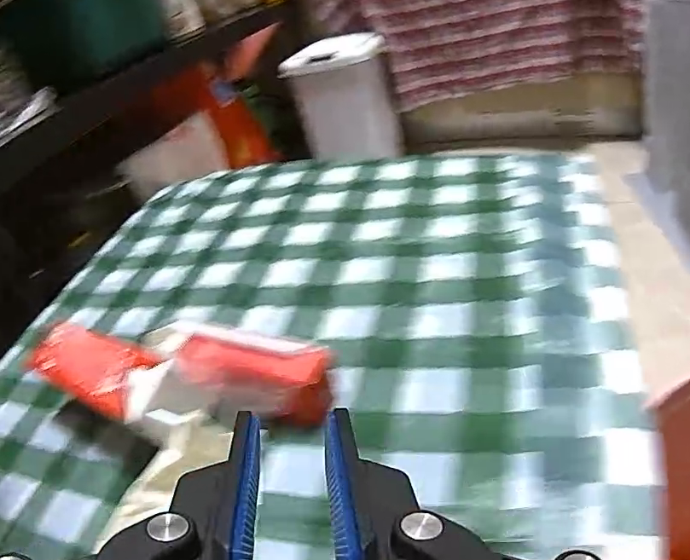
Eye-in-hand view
the red packet at pixel (79, 360) camera depth - 0.276 m
